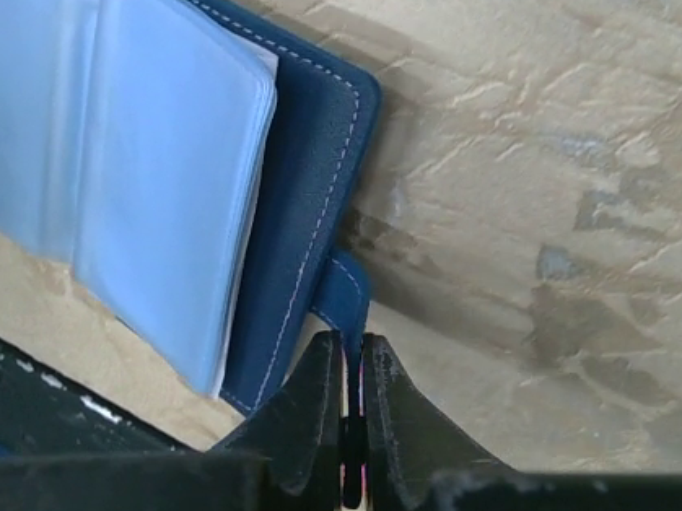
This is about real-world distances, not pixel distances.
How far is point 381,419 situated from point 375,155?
0.242ft

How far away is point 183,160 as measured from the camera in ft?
0.493

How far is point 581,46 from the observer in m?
0.121

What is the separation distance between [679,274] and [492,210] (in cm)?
4.1

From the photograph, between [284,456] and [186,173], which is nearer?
[284,456]

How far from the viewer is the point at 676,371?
138mm

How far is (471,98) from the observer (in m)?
0.134

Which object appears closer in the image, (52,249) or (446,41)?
(446,41)

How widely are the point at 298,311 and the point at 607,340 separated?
0.238ft

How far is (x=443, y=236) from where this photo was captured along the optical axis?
150 mm

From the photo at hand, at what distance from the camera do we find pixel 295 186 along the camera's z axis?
0.146m

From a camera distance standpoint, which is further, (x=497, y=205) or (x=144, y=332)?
(x=144, y=332)

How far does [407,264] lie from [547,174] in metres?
0.041

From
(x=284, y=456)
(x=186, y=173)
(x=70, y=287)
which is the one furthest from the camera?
(x=70, y=287)

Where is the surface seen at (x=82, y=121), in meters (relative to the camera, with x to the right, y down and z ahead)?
(-0.068, -0.035, 0.170)

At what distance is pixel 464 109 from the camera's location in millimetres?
135

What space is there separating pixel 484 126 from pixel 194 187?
6.7 centimetres

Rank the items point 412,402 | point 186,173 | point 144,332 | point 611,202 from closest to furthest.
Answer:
point 412,402 → point 611,202 → point 186,173 → point 144,332

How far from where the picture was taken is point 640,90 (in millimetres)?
119

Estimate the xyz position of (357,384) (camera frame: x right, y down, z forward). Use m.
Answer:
(0.003, 0.026, 0.129)

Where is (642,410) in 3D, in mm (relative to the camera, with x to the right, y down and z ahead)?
(70, 36, 146)

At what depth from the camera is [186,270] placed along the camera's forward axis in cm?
16.2

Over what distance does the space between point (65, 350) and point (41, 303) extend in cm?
2.0
